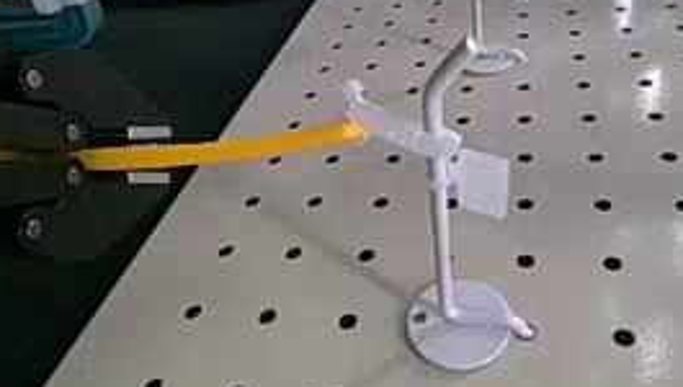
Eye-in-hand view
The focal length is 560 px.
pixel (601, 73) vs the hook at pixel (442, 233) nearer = hook at pixel (442, 233)
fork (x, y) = not found
